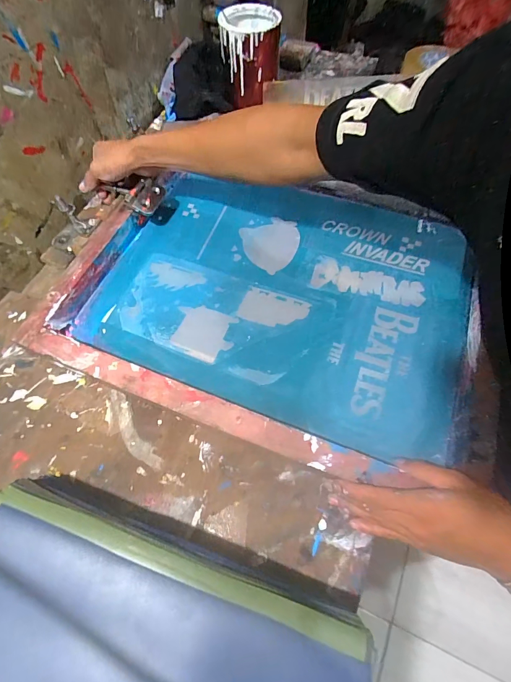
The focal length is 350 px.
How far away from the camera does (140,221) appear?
56.4 centimetres

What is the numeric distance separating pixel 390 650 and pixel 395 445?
793 mm

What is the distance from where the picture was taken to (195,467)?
0.39m

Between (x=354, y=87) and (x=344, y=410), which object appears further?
(x=354, y=87)

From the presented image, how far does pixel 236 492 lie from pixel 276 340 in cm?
19.0

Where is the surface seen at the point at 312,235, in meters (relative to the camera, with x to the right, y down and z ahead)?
(0.089, -0.165, 0.555)

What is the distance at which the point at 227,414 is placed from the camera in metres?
0.38

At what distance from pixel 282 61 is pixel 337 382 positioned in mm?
765

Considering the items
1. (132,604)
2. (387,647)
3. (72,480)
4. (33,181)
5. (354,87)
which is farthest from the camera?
(387,647)

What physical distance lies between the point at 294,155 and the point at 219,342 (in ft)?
0.78

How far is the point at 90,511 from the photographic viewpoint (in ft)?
1.01

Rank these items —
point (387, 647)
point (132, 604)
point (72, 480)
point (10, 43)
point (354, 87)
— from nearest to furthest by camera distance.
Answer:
point (132, 604) < point (72, 480) < point (10, 43) < point (354, 87) < point (387, 647)

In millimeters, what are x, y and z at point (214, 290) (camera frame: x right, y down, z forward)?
(-59, -72, 505)

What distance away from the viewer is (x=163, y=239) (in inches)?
22.30

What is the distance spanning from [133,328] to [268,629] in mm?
360

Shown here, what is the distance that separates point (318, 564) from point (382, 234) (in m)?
0.46

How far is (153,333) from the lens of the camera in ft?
1.55

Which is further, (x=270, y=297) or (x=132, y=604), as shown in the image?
(x=270, y=297)

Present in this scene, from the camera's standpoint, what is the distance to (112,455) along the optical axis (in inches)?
15.72

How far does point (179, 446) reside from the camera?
0.40 meters

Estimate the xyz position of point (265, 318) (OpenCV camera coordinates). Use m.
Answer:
(0.014, -0.031, 0.481)

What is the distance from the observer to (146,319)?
0.48 meters

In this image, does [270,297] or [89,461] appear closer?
[89,461]
